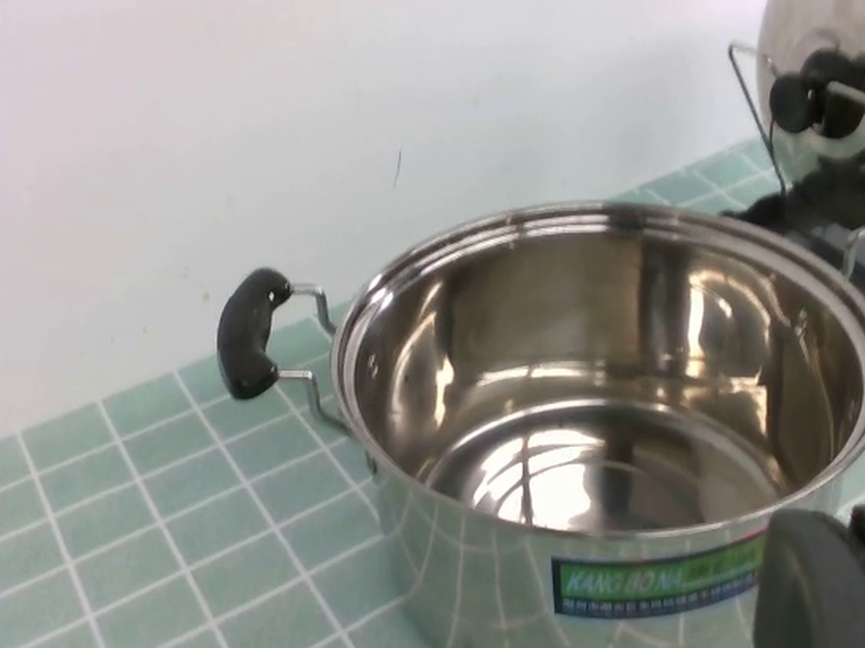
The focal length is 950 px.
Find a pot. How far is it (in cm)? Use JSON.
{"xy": [586, 393], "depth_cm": 54.0}
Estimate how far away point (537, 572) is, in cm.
33.8
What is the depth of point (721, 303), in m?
0.480
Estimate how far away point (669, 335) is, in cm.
51.0
